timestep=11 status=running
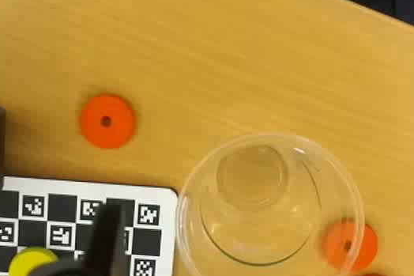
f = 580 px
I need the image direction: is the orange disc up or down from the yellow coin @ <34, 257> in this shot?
up
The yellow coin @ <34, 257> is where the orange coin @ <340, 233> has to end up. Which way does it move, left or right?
left
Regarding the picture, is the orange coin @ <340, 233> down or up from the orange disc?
down
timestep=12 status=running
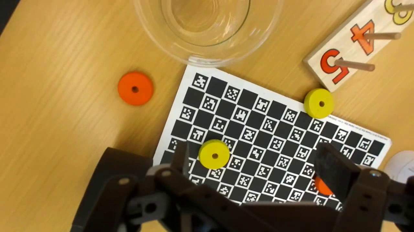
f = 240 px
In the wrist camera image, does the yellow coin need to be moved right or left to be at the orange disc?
left
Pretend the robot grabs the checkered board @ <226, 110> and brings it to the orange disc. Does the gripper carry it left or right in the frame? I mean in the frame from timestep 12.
left
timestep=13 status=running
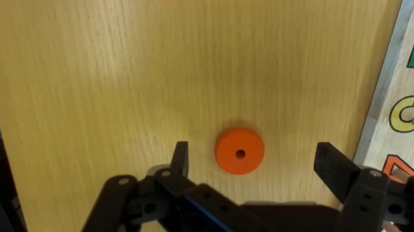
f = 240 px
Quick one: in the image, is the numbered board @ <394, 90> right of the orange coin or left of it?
right
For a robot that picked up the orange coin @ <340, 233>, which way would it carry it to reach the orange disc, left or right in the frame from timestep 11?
left
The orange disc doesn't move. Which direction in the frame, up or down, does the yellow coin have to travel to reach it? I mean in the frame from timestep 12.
up
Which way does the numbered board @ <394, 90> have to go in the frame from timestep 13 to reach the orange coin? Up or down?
down
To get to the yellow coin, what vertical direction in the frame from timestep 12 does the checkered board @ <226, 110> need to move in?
down
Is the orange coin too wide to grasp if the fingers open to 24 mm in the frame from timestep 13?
yes
